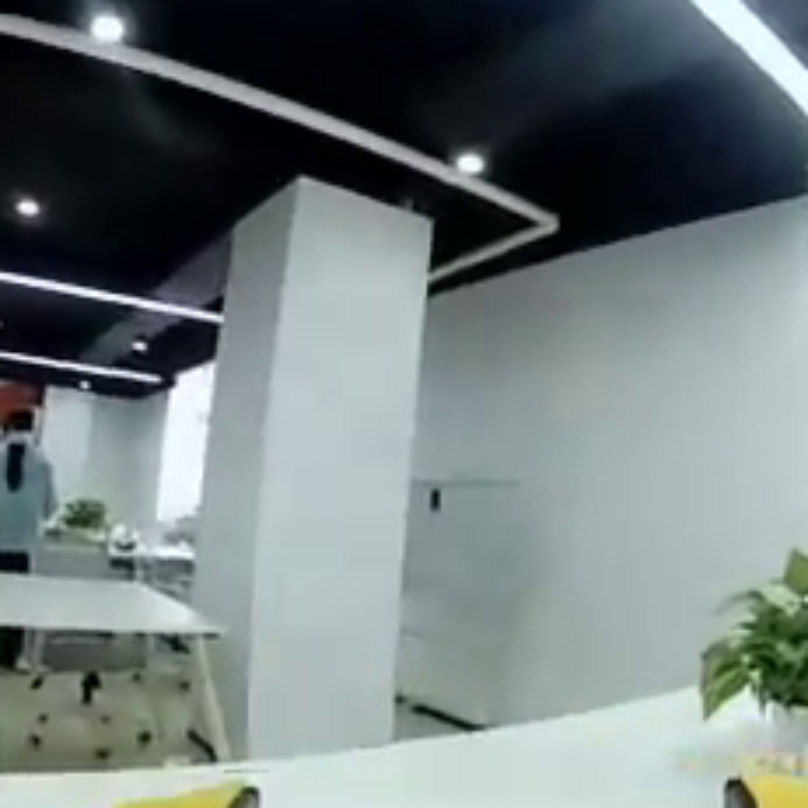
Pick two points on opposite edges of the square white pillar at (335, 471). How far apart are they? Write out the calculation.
True span ≈ 86.8 cm
Edges: (209, 461), (407, 478)
Apparent span = √((407 - 209)² + (478 - 461)²) = 199 px
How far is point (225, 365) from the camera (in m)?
3.146
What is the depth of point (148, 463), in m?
5.235
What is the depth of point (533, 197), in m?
3.439
